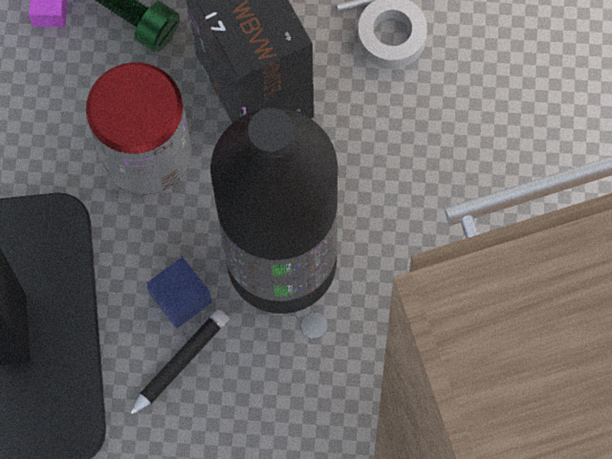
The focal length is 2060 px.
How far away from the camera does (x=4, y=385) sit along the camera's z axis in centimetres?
160.2

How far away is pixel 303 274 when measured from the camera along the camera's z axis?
1532 millimetres

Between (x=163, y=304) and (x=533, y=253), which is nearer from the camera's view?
(x=533, y=253)

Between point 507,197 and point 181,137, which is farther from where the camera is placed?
point 181,137

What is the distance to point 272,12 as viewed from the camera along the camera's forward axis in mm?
1525

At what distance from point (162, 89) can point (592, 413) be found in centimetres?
59.2

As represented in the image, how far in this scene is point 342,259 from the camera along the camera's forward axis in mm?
1639

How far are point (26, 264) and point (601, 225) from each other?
65.1 cm

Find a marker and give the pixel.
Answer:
[181,360]

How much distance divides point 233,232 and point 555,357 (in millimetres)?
418

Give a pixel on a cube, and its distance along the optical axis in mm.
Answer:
(179, 293), 1596 mm

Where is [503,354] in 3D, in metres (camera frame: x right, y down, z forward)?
(0.104, 0.066, 1.083)

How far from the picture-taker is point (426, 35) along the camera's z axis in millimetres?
1693

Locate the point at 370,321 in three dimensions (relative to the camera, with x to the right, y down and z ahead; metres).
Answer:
(0.051, 0.073, 1.624)

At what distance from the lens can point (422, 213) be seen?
164.9 centimetres

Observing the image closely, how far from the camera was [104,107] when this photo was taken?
1.56 meters

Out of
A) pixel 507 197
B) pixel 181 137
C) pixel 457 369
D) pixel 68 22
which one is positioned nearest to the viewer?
pixel 457 369

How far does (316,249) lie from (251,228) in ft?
0.30

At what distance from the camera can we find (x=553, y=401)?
1.07 meters
